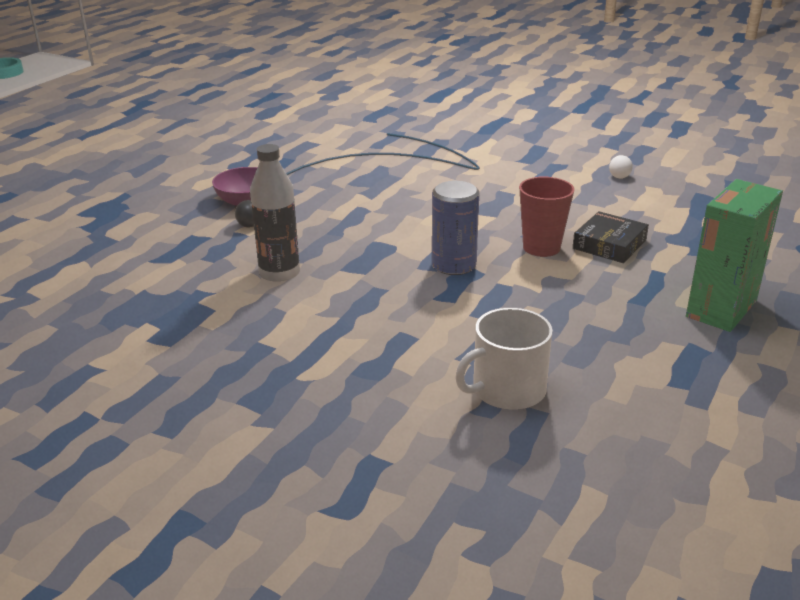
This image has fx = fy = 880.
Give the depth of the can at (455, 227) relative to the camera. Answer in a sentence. The can at (455, 227) sits about 1.22 m away.
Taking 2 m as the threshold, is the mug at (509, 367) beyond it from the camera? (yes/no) No
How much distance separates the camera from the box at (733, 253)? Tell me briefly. Depth: 1.09 m.
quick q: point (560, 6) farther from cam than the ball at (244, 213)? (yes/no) Yes
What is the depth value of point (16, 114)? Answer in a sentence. The camera is 1.86 m from point (16, 114).
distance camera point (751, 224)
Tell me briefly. About 1.06 m from the camera.
